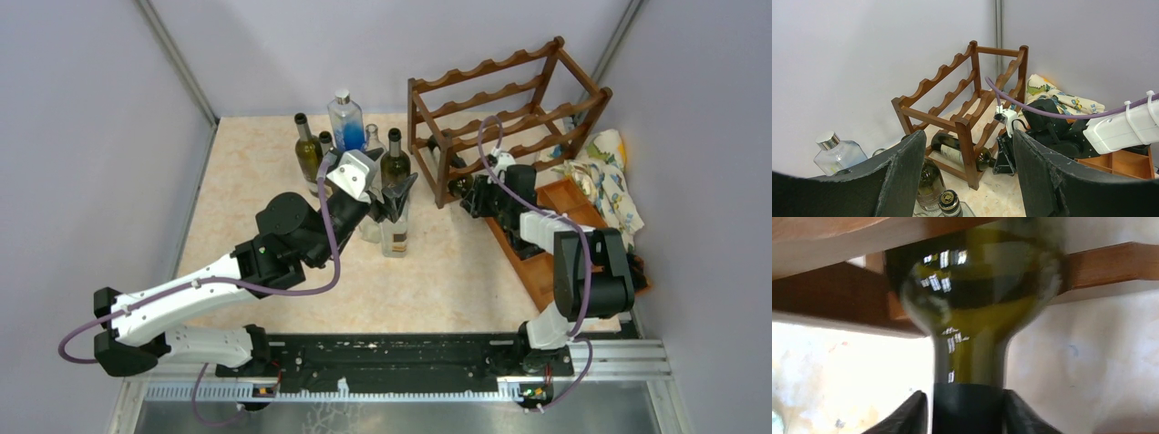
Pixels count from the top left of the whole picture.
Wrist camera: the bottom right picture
> What depth would a depth sensor at the camera report for the wine bottle @ x=975, y=284?
118 mm.
> How far left/right must the TCP travel to sit in line with the wine bottle @ x=975, y=284?
Right 4 mm.
